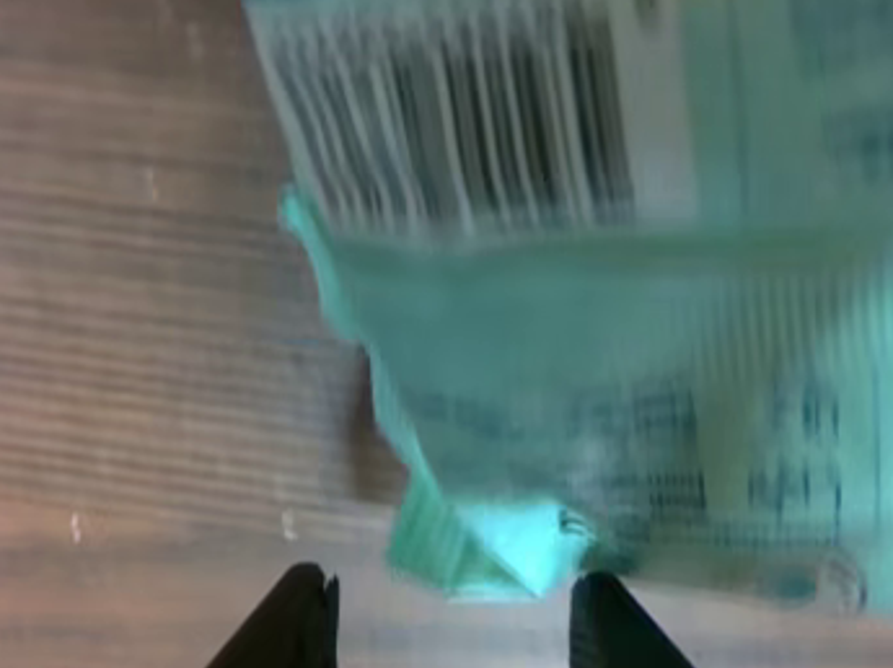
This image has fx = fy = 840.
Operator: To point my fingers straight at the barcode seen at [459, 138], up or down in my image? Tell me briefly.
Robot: Up in the wrist-cam view.
